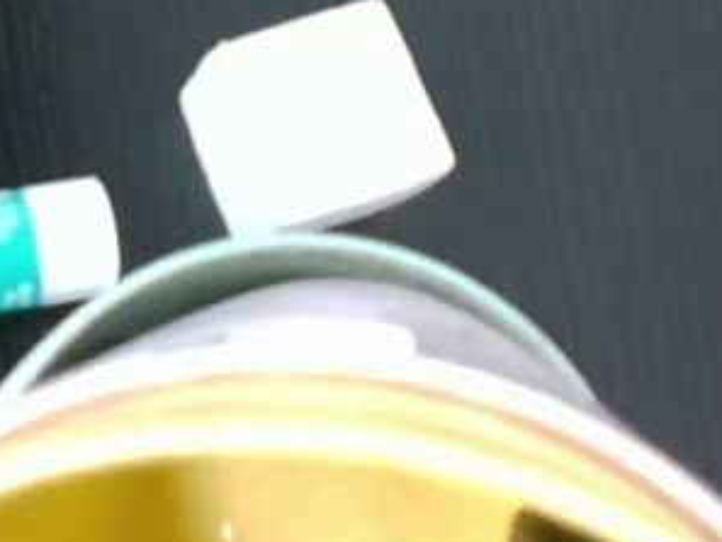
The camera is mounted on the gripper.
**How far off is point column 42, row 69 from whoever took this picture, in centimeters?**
30.7cm.

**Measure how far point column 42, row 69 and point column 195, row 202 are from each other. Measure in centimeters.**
4.4cm.

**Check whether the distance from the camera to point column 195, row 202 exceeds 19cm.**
Yes.

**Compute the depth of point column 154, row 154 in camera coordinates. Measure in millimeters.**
313mm.

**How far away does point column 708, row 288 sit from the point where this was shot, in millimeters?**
357mm.

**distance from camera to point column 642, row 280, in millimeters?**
351mm.

